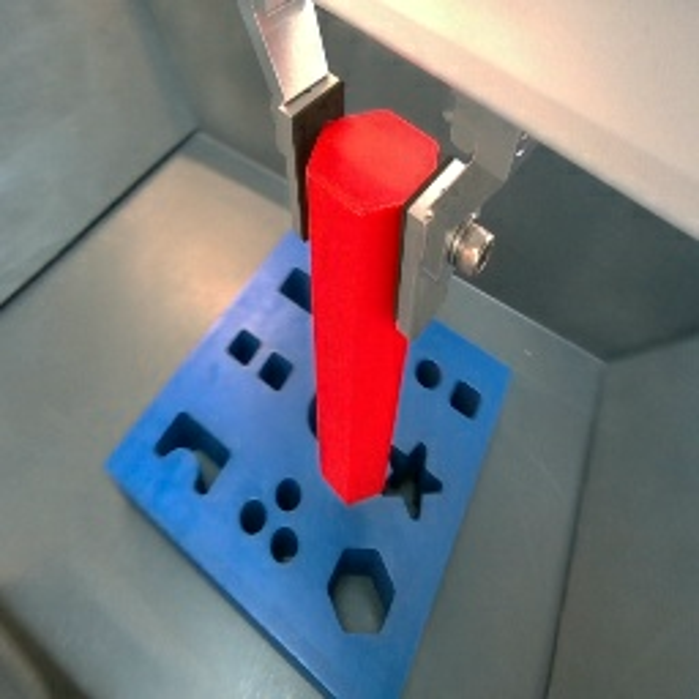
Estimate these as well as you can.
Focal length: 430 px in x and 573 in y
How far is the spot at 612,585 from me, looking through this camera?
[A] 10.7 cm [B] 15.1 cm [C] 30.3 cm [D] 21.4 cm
[C] 30.3 cm
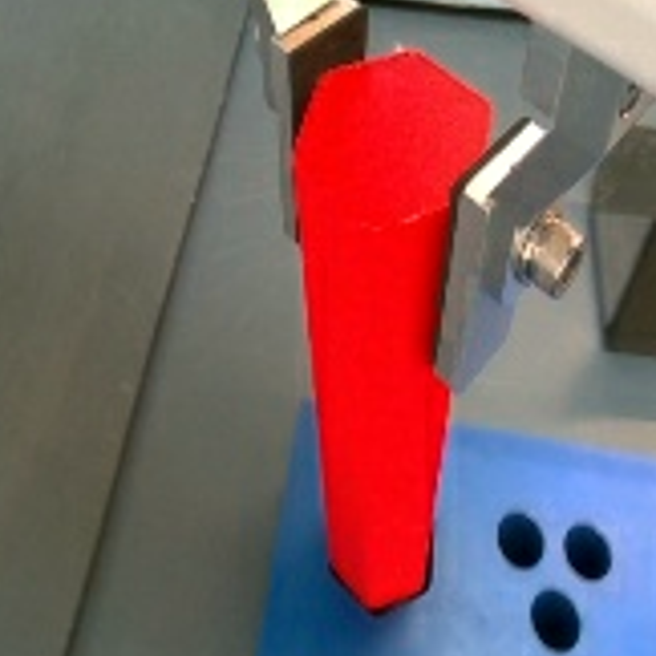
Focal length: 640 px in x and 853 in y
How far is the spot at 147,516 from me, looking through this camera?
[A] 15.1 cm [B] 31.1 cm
[B] 31.1 cm
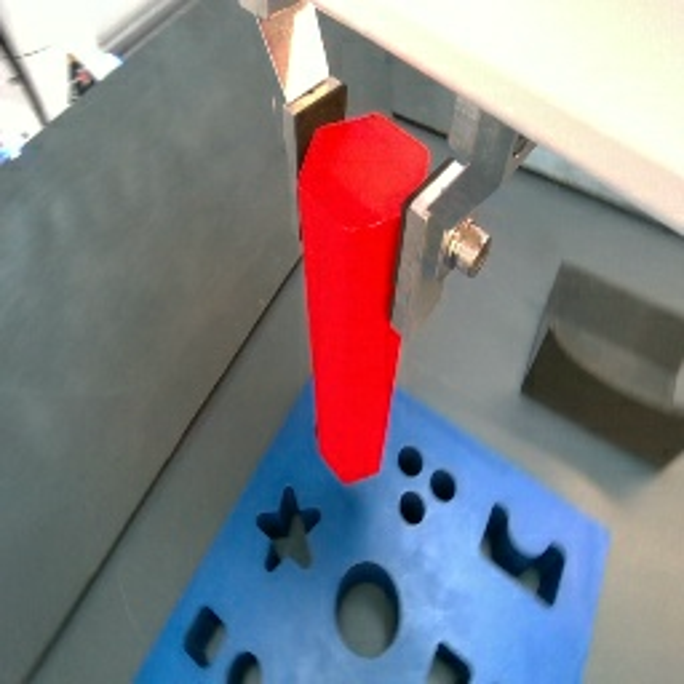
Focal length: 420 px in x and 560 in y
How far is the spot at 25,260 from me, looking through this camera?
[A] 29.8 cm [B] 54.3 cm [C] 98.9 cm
[A] 29.8 cm
